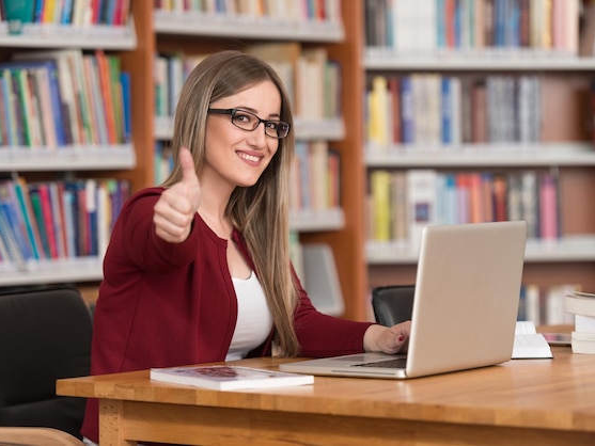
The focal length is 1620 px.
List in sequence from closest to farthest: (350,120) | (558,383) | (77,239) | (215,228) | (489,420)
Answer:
(489,420) → (558,383) → (215,228) → (77,239) → (350,120)

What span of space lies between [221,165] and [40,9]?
6.78 ft

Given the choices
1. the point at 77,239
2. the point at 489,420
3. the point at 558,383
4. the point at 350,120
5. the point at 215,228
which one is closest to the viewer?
the point at 489,420

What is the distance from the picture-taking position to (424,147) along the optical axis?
6.32 meters

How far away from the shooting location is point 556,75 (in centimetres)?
673

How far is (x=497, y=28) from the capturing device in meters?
6.39

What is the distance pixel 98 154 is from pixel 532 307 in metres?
2.09

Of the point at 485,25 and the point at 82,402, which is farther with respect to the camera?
the point at 485,25

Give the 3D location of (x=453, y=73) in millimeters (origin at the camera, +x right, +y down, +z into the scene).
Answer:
(636, -612, 6591)

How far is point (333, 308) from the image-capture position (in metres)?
6.10

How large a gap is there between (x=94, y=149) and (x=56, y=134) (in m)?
0.15

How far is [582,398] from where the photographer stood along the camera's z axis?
2.20 metres

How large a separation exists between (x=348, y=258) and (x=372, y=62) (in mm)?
762

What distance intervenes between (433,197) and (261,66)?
3.07 m

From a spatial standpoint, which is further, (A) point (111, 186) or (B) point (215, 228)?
(A) point (111, 186)

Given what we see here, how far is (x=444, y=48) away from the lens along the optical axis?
6320 millimetres

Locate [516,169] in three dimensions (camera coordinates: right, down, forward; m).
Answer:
(0.91, -0.23, 6.74)

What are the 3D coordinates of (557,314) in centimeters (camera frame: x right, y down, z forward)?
(104, 37, 649)

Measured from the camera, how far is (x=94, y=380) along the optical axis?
258 centimetres

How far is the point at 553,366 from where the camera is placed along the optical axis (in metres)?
2.81

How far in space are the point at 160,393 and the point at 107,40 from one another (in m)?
2.99

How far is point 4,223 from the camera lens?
4.97m
